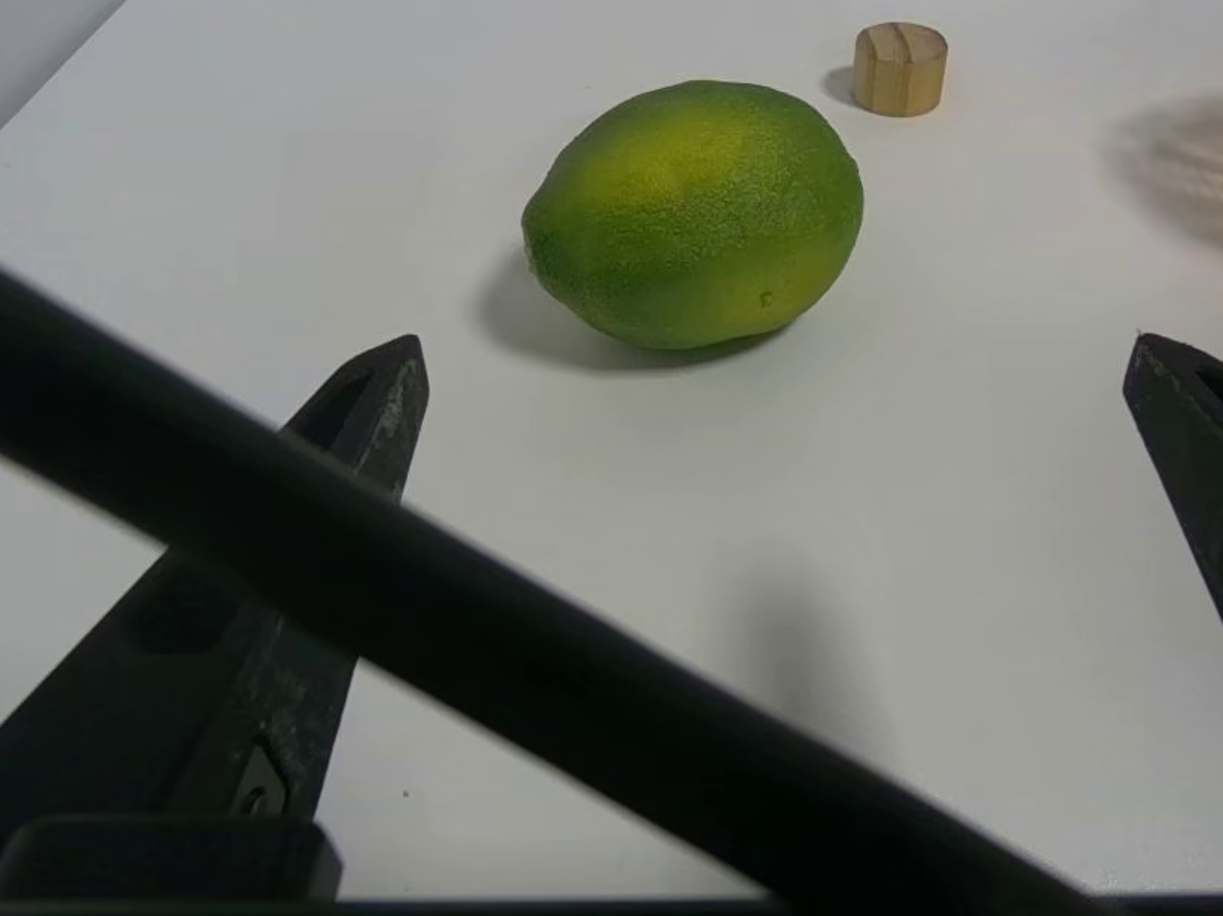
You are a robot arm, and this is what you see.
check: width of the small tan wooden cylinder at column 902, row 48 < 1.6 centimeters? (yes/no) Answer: no
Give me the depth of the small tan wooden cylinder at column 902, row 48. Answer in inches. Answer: 12.9
